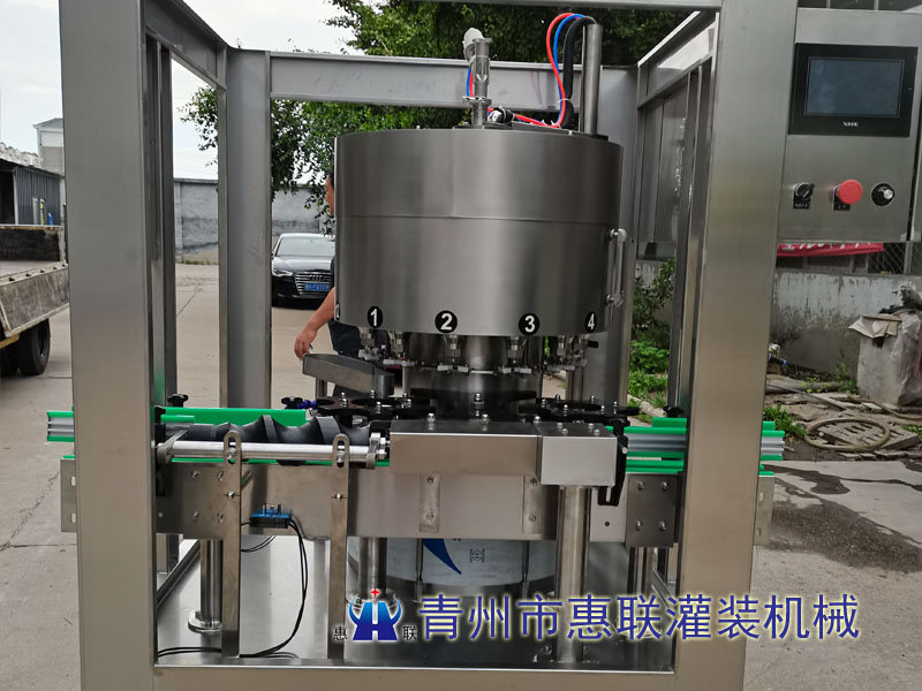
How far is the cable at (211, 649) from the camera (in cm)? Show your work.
Opposite edges: (290, 517), (176, 654)
Actual span ≈ 31.6 cm
Apparent span = sqrt((290 - 176)^2 + (654 - 517)^2) = 178 px
Focal length ≈ 690 px
Distance = focal length * actual span / apparent span = 690 * 31.6 / 178 = 122.5 cm
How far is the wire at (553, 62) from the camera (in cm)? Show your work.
Opposite edges: (560, 13), (560, 128)
Actual span ≈ 24.6 cm
Apparent span = 128 - 13 = 115 px
Distance = focal length * actual span / apparent span = 690 * 24.6 / 115 = 147.6 cm
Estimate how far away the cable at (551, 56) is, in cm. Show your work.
Opposite edges: (466, 95), (581, 15)
Actual span ≈ 30.0 cm
Apparent span = sqrt((581 - 466)^2 + (95 - 15)^2) = 140 px
Distance = focal length * actual span / apparent span = 690 * 30.0 / 140 = 147.9 cm
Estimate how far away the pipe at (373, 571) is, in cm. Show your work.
Opposite edges: (372, 538), (371, 598)
Actual span ≈ 12.3 cm
Apparent span = sqrt((372 - 371)^2 + (598 - 538)^2) = 60 px
Distance = focal length * actual span / apparent span = 690 * 12.3 / 60 = 141.4 cm
